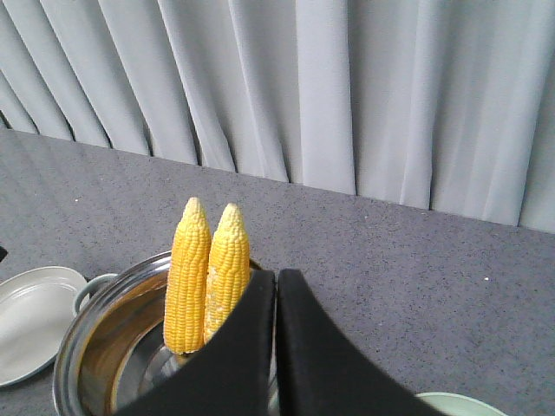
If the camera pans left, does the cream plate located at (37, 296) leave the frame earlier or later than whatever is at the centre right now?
later
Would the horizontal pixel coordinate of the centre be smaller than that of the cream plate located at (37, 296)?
no
